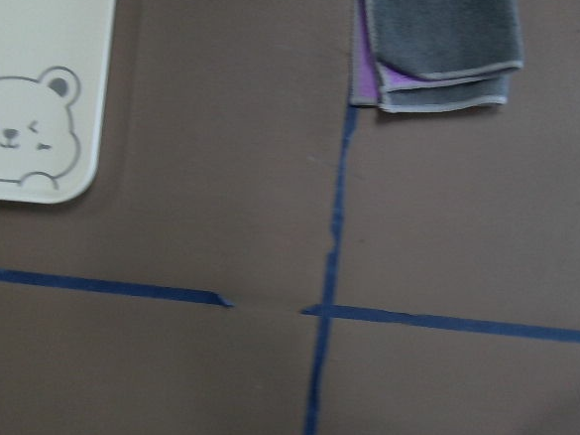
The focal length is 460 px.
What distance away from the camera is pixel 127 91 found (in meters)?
0.369

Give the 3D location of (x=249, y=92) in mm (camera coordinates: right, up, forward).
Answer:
(-33, 100, 368)

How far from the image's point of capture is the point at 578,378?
14.01 inches

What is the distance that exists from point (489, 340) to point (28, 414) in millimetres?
366

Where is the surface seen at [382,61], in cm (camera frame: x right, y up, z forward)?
(7.2, 12.2, 35.8)

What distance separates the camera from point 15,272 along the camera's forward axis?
1.189 ft

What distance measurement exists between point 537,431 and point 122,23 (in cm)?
46.1

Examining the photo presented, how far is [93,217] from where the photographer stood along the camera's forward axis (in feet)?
1.195

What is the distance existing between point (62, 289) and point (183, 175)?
13.1 cm

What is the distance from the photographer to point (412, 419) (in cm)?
35.6

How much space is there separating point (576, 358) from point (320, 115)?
0.910 ft

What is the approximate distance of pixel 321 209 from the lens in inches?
14.31

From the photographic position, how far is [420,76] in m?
0.355

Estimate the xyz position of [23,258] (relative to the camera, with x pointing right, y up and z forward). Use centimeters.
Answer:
(-21.1, -3.3, 36.3)

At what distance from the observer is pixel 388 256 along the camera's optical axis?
1.186 feet

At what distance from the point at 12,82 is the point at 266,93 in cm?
20.3

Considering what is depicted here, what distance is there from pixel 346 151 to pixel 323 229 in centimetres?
6.5

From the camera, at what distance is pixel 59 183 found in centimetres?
36.3
